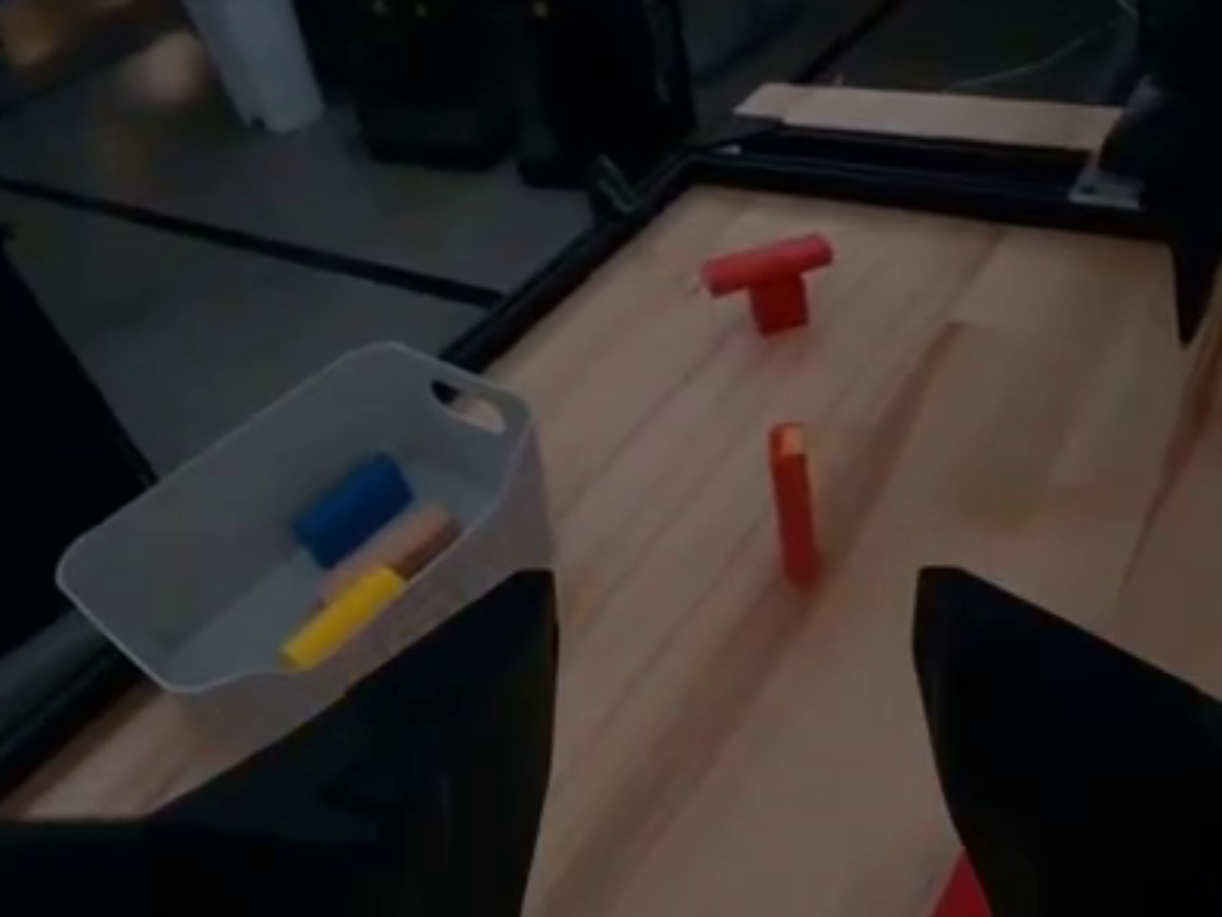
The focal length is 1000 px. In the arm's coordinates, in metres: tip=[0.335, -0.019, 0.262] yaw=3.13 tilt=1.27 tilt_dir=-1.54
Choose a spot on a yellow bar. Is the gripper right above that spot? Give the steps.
Yellow bar: pixel (353, 609)
Going straight down, the gripper lands: below the picture
Gap right in the picture ≈ -0.177 m
Gap up in the picture ≈ 0.239 m
Picture right, in the arm's axes = (cos(yaw), sin(yaw)) = (cos(3.13), sin(3.13)) = (-1.000, 0.012)
Picture up, in the arm's axes = (-sin(yaw), cos(yaw)) = (-0.012, -1.000)
Move = gap right * picture right + gap up * picture up = -0.177 * (-1.000, 0.012) + 0.239 * (-0.012, -1.000) = (0.174, -0.241) m
Goal = tip + move = (0.335, -0.019) + (0.174, -0.241) = (0.509, -0.260) m
Length of the move = sqrt(0.174^2 + (-0.241)^2) = 0.297 m
Lined up (within 0.02 m)? 0.297 >= 0.02, so no
